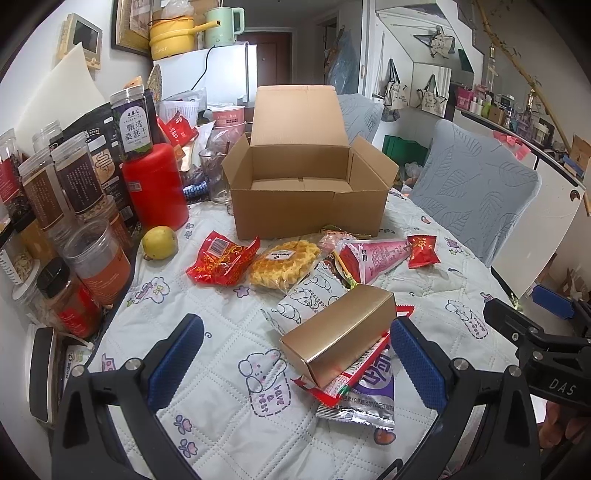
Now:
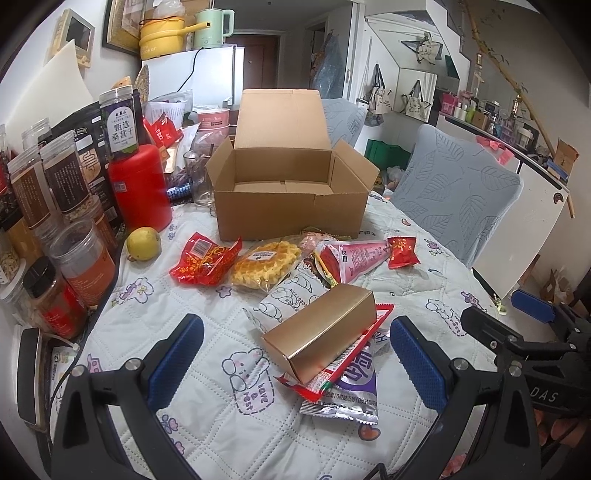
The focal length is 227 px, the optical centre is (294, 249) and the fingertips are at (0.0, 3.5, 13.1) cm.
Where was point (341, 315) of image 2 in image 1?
[361, 318]
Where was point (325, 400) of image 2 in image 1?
[342, 403]
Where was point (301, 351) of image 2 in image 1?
[320, 355]
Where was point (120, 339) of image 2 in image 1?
[134, 340]
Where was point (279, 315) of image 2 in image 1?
[298, 317]
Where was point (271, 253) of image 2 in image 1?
[290, 252]
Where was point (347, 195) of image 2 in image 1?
[366, 193]
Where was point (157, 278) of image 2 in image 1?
[173, 278]
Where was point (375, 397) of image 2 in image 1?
[393, 401]
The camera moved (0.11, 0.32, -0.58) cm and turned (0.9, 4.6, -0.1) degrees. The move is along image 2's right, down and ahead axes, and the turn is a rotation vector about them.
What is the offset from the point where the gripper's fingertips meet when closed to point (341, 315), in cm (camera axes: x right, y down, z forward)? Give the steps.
Match in image 1: (361, 318)
Lens distortion: small
Without the rotation = (361, 318) rotated by (-0.9, -4.6, 0.1) degrees = (342, 321)
Shift in y = 321 - 315 = 6 px, too small to triangulate
Depth ≈ 17.8 cm
Right of the camera ≈ 3.9 cm
Down from the camera ≈ 5.4 cm
Offset = (right, down, depth) - fingertips = (3.9, 5.4, 17.8) - (0.0, 3.5, 13.1) = (3.9, 1.9, 4.7) cm
Would closing now pinch that exact spot? no
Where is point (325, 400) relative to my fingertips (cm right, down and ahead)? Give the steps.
Match in image 1: (342, 403)
Lens distortion: too large to triangulate
Depth ≈ 16.1 cm
Right of the camera ≈ 2.7 cm
Down from the camera ≈ 12.8 cm
Offset = (right, down, depth) - fingertips = (2.7, 12.8, 16.1) - (0.0, 3.5, 13.1) = (2.7, 9.3, 3.0) cm
Would closing now pinch that exact spot? no
